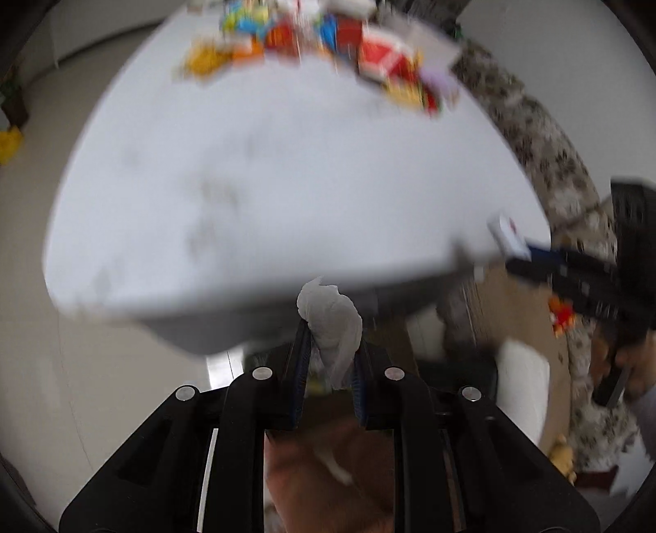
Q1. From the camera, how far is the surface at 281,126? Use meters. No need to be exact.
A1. 0.25

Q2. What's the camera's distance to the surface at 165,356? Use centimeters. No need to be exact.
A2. 71

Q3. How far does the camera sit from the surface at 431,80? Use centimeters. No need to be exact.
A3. 32

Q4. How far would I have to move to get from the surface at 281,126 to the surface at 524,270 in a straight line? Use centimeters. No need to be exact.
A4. 29

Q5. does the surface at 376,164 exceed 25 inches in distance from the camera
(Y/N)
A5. N

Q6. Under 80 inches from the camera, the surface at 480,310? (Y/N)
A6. Y

